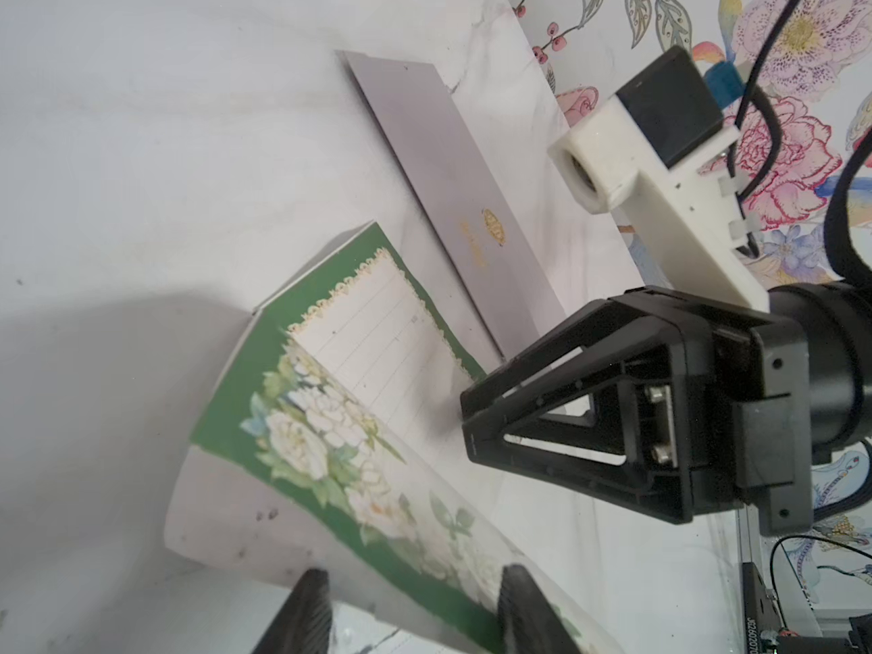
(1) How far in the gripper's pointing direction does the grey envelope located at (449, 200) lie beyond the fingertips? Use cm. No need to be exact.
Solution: 21
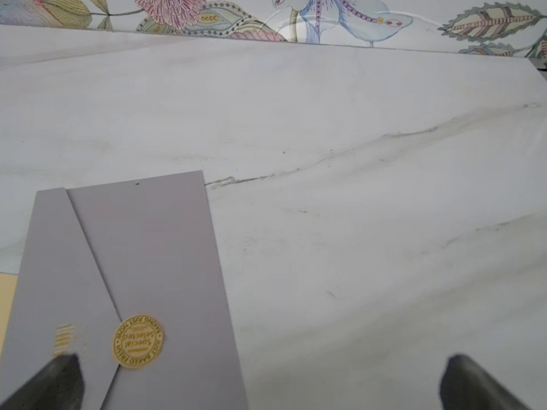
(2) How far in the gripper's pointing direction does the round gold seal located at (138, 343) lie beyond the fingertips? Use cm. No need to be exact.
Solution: 7
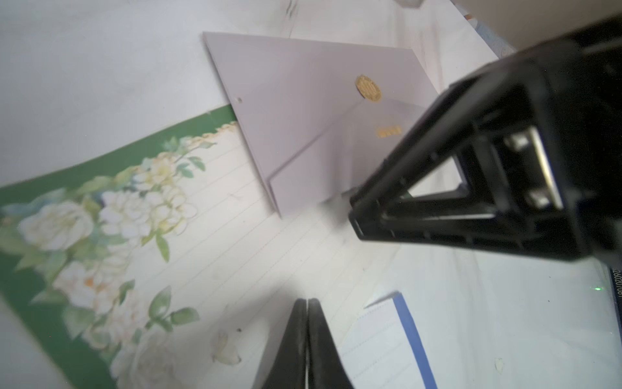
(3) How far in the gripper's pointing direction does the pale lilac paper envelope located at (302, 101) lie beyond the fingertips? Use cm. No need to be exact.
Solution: 9
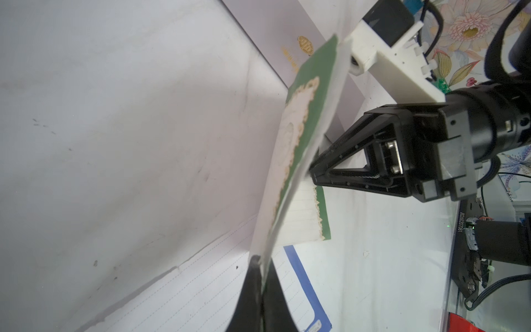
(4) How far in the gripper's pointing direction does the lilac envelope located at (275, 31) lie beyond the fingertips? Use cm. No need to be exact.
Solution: 19
